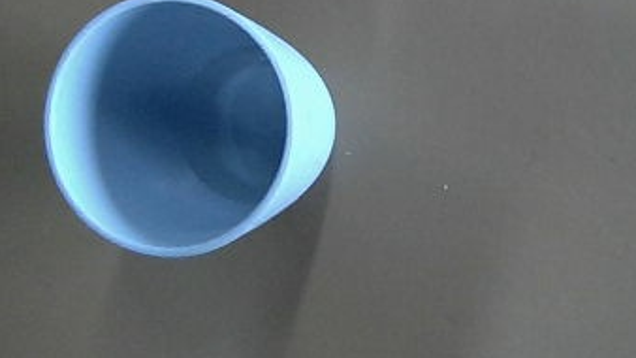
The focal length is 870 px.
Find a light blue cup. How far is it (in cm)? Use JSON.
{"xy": [190, 123], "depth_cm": 34.6}
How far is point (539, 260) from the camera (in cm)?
35.4
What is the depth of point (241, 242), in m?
0.366
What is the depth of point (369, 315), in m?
0.360
